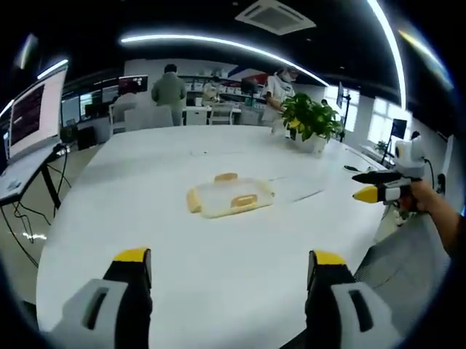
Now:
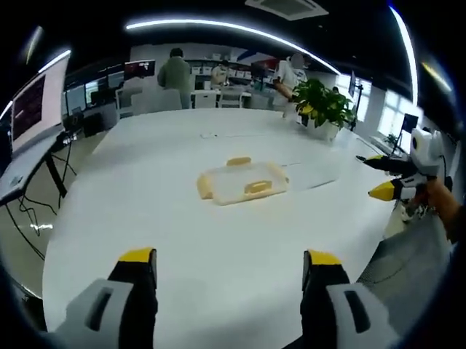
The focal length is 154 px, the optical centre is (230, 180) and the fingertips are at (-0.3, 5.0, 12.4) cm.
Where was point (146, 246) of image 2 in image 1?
[141, 246]
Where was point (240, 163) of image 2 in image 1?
[227, 178]
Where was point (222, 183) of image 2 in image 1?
[210, 198]
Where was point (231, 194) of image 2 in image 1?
[218, 208]
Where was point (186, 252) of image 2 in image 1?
[177, 261]
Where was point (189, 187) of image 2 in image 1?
[179, 202]
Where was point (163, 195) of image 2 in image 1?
[154, 209]
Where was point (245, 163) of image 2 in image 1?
[232, 178]
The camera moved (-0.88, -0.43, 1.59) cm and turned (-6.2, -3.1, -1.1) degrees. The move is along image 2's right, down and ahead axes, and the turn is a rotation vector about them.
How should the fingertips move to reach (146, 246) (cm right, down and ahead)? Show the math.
Same point in image 1: (141, 246)
Lens distortion: too large to triangulate
Depth ≈ 18.9 cm
Right of the camera ≈ -12.5 cm
Down from the camera ≈ 9.8 cm
Offset = (right, down, depth) - fingertips = (-12.5, 9.8, 18.9) - (-0.3, 5.0, 12.4) = (-12.2, 4.8, 6.5) cm
Between the fingers? no
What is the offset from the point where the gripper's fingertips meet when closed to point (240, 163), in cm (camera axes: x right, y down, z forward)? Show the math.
Same point in image 1: (227, 178)
Lens distortion: small
Without the rotation = (227, 178) rotated by (6.2, 3.1, 1.1) degrees = (236, 161)
Disparity in x = 236 - 240 = -4 px, too small to triangulate
Depth ≈ 35.9 cm
Right of the camera = (x - centre x) * depth / focal length = (240 - 230) * 35.9 / 154 = 2.3 cm
Down from the camera = (y - centre y) * depth / focal length = (163 - 180) * 35.9 / 154 = -4.0 cm
Offset = (right, down, depth) - fingertips = (2.3, -4.0, 35.9) - (-0.3, 5.0, 12.4) = (2.6, -9.0, 23.5) cm
Between the fingers? no
